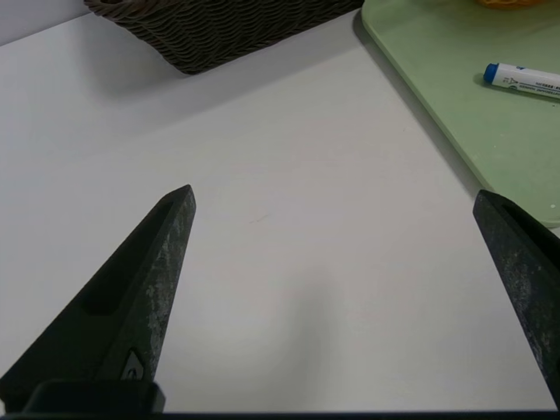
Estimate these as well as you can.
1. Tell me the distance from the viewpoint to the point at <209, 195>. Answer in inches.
Roughly 11.6 inches from the viewpoint.
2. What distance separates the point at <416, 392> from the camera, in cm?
Somewhere near 20.4 centimetres.
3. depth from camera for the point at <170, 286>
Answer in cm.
10.0 centimetres or so.
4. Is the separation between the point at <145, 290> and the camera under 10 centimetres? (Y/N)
Y
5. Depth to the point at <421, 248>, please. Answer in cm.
Somewhere near 24.1 centimetres.
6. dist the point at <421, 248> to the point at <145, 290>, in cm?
Approximately 20.0 centimetres.
